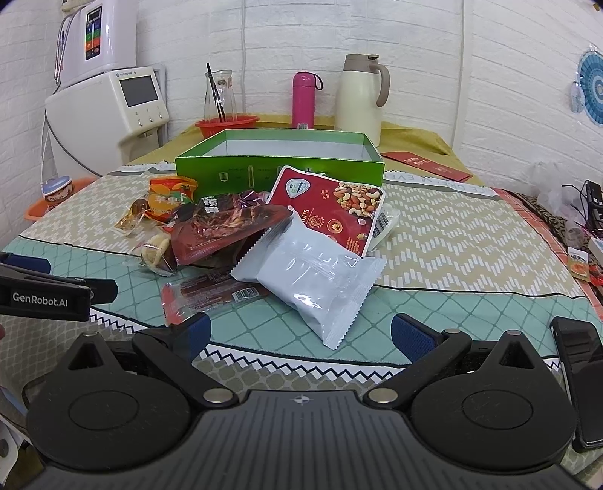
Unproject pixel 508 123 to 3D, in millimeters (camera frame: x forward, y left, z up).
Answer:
(674, -676, 398)

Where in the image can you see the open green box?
[275, 168]

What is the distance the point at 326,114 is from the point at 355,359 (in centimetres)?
76.9

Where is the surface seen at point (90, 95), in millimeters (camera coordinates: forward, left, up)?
(576, 638, 451)

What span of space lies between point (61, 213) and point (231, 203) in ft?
1.229

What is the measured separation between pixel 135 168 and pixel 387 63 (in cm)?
73.4

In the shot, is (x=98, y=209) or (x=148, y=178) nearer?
(x=98, y=209)

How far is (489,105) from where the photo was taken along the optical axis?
2.169ft

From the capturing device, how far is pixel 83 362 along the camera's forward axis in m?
0.061

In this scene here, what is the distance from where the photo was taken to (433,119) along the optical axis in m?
0.733

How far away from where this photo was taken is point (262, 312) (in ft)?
0.700

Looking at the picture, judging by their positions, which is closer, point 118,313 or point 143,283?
point 118,313

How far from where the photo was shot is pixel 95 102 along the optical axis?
1.933 feet

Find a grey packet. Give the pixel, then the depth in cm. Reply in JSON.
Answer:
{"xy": [312, 279], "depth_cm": 20.1}

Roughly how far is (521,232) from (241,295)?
15.93 inches

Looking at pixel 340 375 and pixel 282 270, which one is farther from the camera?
pixel 282 270

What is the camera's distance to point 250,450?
1.57 inches

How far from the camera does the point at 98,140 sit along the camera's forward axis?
65.8 centimetres

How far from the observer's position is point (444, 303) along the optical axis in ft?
0.716
